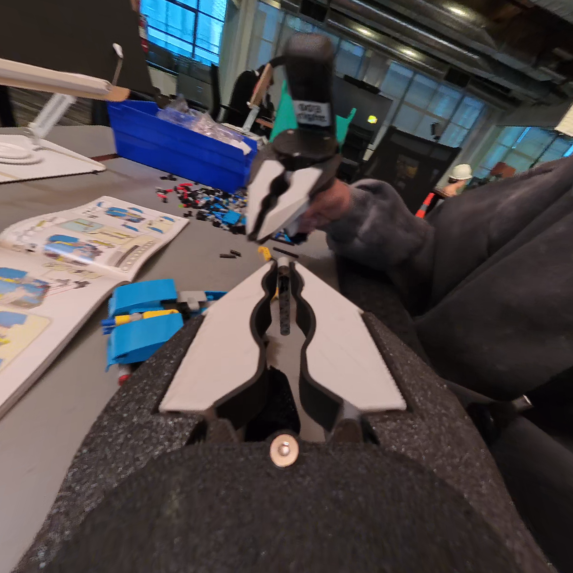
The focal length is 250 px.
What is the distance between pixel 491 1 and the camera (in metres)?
3.510

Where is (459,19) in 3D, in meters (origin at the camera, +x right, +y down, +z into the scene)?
(2.588, -3.996, 3.751)

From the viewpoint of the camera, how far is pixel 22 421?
152 mm

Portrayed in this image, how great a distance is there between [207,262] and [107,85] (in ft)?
1.091

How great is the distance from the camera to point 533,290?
22.7 centimetres

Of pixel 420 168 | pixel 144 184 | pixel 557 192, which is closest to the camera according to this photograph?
pixel 557 192

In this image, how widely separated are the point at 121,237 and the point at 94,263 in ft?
0.191

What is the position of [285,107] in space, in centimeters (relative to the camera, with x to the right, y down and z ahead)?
(-0.7, -94.9, 133.2)

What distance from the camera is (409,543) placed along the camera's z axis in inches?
1.57

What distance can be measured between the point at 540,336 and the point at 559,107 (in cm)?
676.4

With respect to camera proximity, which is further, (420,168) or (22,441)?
(420,168)

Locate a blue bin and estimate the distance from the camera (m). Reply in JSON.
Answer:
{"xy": [183, 151], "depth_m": 0.539}

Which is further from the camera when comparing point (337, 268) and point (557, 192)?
point (337, 268)

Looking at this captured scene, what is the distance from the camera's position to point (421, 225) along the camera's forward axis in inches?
15.51

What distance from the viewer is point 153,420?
0.060 metres

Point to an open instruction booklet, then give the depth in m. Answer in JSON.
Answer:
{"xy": [86, 241], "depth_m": 0.278}

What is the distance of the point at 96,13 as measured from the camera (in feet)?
1.272

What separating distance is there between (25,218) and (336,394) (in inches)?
16.19

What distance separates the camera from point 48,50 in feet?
1.085
